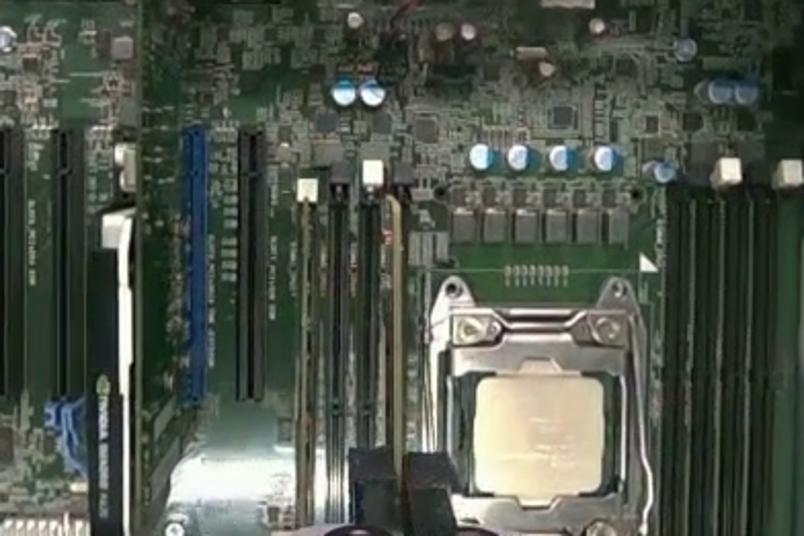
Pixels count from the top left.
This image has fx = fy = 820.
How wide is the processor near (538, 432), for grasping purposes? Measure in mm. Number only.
44
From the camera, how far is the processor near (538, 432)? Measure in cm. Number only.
26.8
